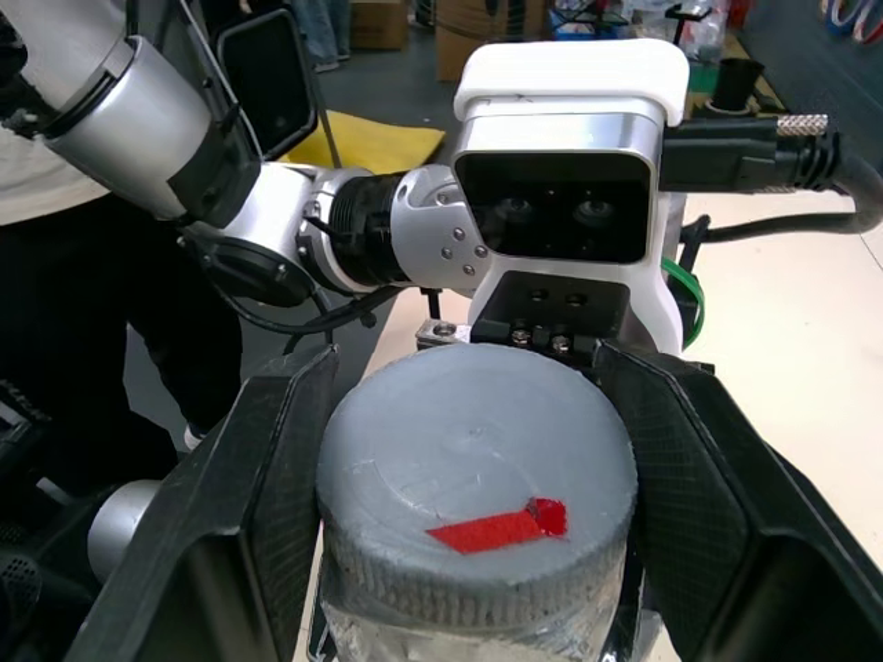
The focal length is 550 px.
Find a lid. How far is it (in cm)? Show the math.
Location: (475, 502)
Opposite edges: (318, 486), (636, 486)
Apparent span = 636 - 318 = 318 px
Actual span: about 4.4 cm
Depth = focal length * actual span / apparent span = 550 * 4.4 / 318 = 7.6 cm
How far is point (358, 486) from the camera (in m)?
0.075
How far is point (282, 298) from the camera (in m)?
0.293
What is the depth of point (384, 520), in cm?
7.0
